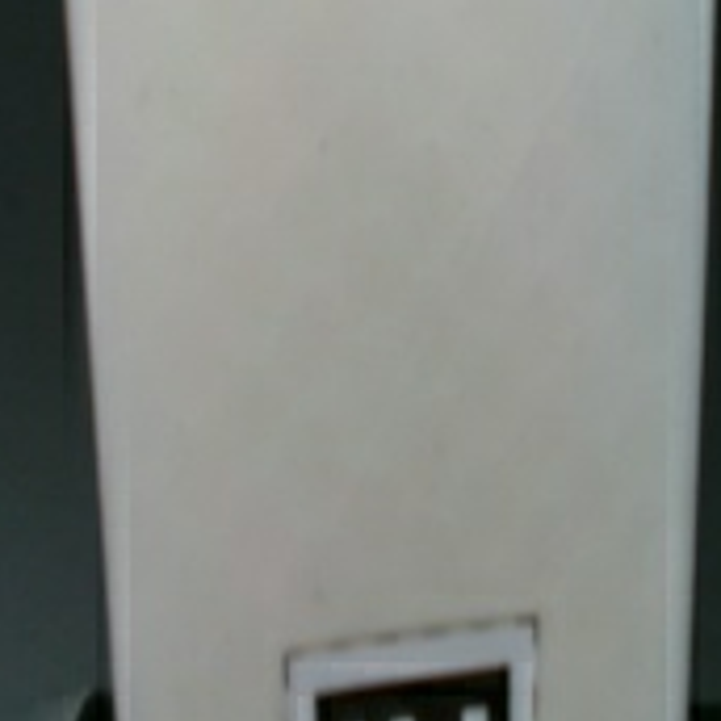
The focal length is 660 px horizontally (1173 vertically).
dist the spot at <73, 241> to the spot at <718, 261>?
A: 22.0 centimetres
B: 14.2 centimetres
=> A: 22.0 centimetres
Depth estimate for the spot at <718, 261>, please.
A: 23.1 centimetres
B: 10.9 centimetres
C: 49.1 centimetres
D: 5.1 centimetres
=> A: 23.1 centimetres
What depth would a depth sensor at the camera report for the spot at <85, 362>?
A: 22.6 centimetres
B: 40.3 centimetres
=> A: 22.6 centimetres
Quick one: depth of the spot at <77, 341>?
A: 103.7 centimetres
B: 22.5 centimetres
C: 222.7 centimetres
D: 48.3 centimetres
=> B: 22.5 centimetres
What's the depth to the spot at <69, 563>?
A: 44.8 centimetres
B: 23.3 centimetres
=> B: 23.3 centimetres
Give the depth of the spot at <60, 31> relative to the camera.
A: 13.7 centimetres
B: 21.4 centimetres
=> B: 21.4 centimetres
